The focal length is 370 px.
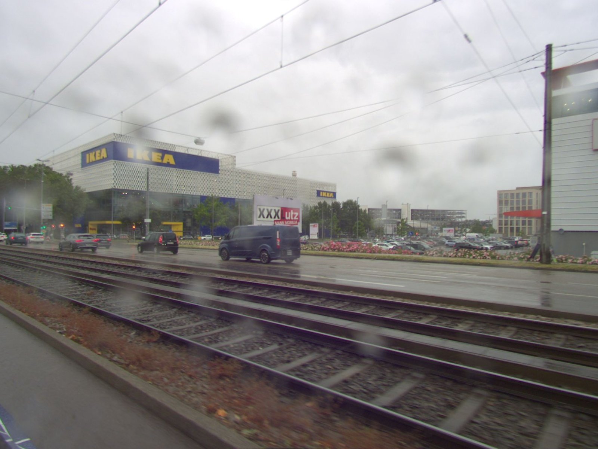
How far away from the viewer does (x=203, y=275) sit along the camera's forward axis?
41.4 ft

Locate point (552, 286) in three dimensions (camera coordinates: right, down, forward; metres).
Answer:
(7.64, 1.83, 11.53)

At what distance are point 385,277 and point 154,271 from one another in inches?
356

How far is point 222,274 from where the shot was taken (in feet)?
45.8

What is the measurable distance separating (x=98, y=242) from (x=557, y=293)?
94.7ft

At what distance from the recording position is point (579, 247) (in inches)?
2251

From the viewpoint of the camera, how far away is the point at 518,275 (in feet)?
49.0

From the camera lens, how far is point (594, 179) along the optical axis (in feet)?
183

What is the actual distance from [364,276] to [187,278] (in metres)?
6.26

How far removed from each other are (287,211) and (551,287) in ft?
119

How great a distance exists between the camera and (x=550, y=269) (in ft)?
62.4

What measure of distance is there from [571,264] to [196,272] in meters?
18.9

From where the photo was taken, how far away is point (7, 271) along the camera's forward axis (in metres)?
15.6

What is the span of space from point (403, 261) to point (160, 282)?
1673 centimetres

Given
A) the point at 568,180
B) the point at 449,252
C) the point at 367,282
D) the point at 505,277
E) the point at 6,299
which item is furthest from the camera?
the point at 568,180

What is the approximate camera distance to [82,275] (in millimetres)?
13244

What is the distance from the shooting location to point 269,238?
61.3 feet

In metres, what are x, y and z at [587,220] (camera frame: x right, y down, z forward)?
(42.54, -0.60, 56.45)

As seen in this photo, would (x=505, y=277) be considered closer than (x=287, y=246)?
Yes

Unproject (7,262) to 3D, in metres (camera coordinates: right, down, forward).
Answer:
(-14.98, 1.92, 18.68)

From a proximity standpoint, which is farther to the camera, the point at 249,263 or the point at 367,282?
the point at 249,263

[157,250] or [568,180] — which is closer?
[157,250]

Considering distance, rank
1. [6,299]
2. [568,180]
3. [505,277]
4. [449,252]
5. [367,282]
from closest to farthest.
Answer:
[6,299]
[367,282]
[505,277]
[449,252]
[568,180]
